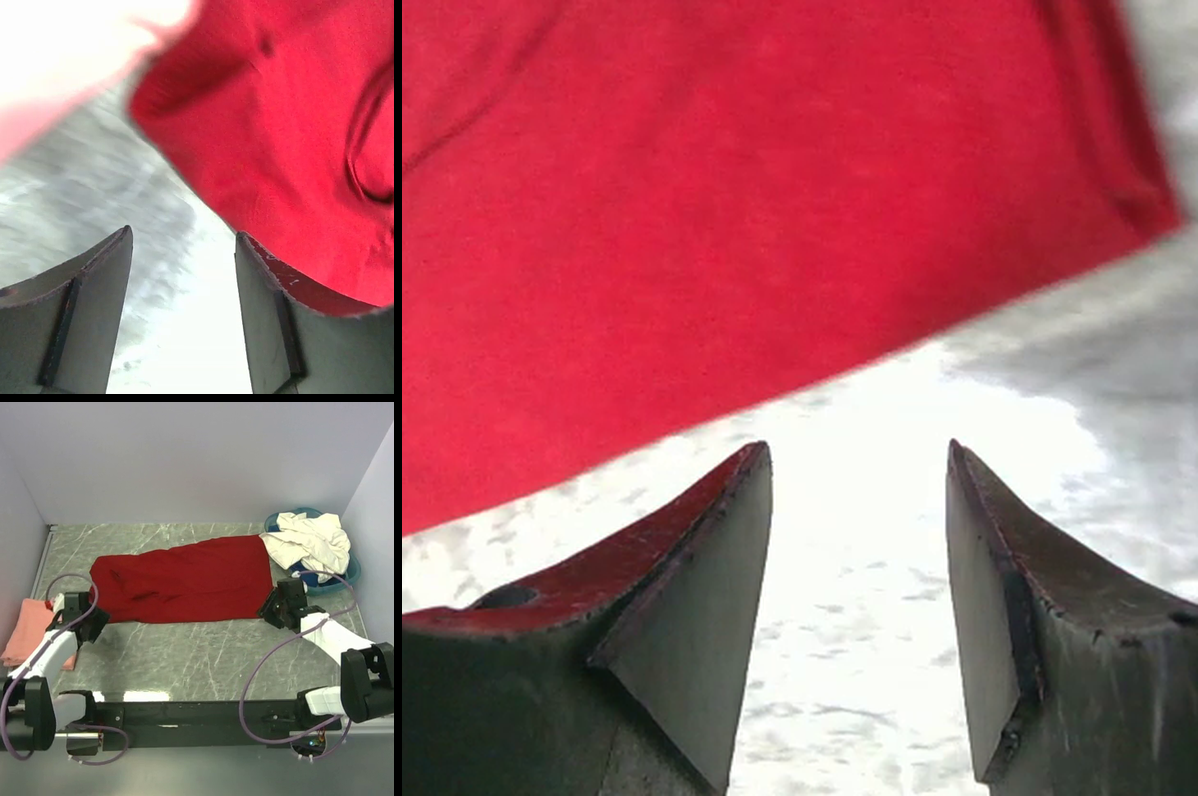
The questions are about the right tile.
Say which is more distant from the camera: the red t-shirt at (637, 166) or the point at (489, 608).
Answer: the red t-shirt at (637, 166)
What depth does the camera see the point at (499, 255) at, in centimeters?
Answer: 24.1 cm
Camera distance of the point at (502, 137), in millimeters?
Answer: 225 mm
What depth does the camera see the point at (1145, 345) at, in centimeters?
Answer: 15.1 cm
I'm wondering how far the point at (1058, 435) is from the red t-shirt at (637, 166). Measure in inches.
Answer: 5.0 in
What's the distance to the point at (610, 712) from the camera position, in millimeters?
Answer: 69 mm
